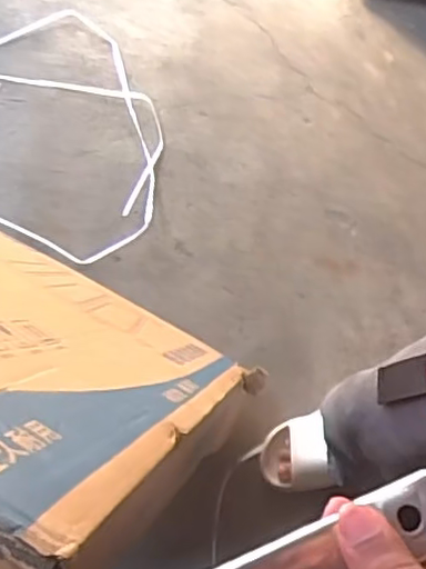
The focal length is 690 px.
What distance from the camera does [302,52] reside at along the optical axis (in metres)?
1.66

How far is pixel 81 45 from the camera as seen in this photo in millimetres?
1628

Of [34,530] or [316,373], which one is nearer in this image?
[34,530]

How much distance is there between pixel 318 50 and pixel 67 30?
0.62 metres

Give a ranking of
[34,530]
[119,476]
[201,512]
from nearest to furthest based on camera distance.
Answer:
[34,530] < [119,476] < [201,512]

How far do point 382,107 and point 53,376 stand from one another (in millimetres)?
1277

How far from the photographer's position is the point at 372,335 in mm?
1341

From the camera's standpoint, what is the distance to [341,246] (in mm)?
1446

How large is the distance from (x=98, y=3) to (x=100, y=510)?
5.088 ft

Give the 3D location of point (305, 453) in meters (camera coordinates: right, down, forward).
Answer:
(0.157, 0.285, 1.196)

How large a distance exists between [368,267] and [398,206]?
0.591 feet

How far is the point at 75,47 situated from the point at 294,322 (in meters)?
0.85

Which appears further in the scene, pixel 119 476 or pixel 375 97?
pixel 375 97

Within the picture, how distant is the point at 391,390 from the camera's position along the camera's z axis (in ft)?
1.99

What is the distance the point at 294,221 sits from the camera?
146.4cm

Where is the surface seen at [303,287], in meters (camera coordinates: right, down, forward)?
(0.181, 0.005, 1.384)

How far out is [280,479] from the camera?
1200mm

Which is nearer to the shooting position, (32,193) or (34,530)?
(34,530)

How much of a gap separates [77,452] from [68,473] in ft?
0.11

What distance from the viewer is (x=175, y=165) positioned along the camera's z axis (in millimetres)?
1486

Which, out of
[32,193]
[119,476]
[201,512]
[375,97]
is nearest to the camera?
[119,476]

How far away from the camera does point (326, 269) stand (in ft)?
4.63

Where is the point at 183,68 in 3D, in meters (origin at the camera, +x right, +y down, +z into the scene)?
(-0.069, -0.506, 1.586)
